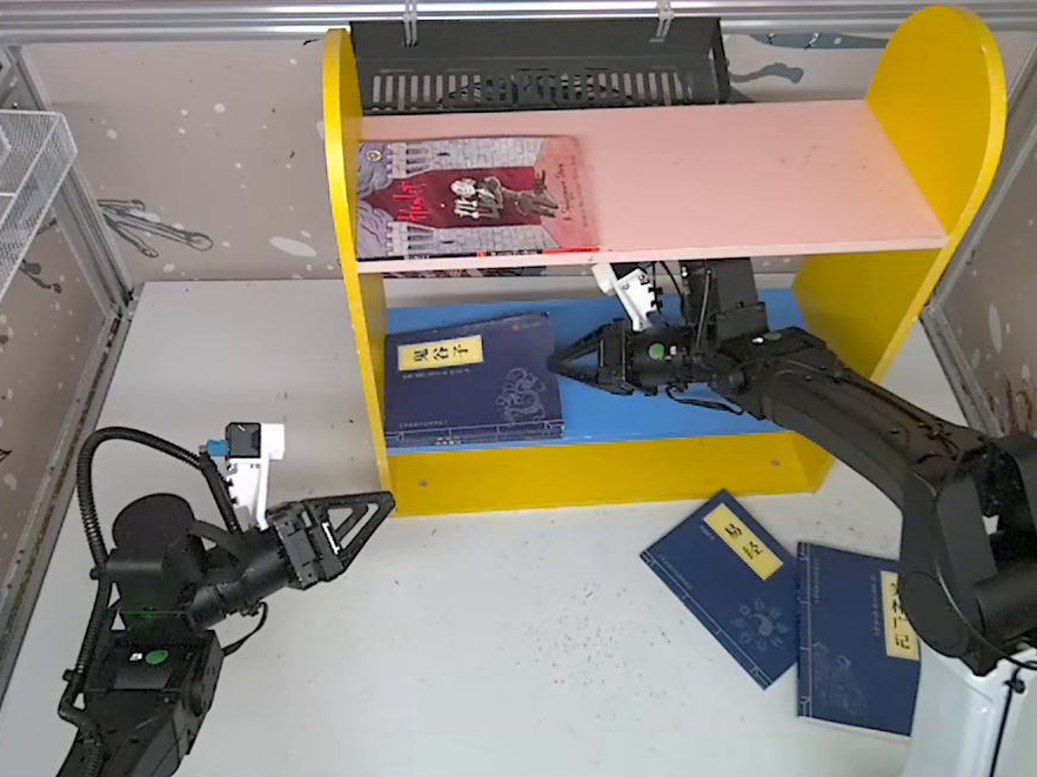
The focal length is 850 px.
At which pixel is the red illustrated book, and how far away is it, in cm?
(495, 193), 72.4 cm
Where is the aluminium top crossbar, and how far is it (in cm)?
(961, 12), 67.8 cm
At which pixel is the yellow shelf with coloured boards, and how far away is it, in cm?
(851, 215), 72.1 cm
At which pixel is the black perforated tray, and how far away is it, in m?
(624, 64), 0.957 m
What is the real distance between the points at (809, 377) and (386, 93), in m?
0.550
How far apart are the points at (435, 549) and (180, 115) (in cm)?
61.5
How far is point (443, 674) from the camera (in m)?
0.873
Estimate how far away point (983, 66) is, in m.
0.644
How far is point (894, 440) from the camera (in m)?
0.585
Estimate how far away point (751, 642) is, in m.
0.886
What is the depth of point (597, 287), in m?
0.873
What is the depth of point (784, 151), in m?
0.778
